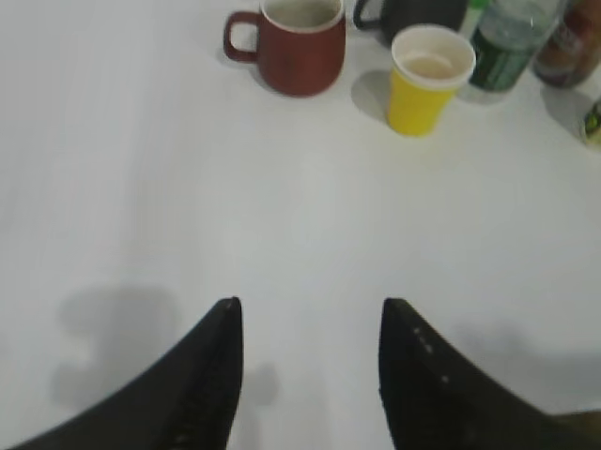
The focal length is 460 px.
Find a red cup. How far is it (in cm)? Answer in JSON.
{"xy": [301, 37], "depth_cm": 40.6}
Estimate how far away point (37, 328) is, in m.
0.34
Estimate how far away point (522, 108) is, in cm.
46.9
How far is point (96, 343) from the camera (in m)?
0.33
